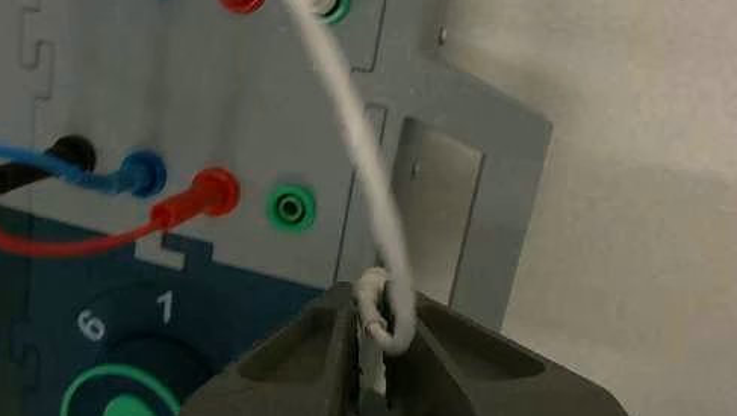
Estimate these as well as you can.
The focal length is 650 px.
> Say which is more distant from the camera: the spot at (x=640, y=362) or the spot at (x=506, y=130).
The spot at (x=640, y=362)
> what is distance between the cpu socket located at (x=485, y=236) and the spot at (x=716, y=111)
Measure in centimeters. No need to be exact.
The camera can't see the cpu socket from here.
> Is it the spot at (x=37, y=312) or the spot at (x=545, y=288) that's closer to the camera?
The spot at (x=37, y=312)
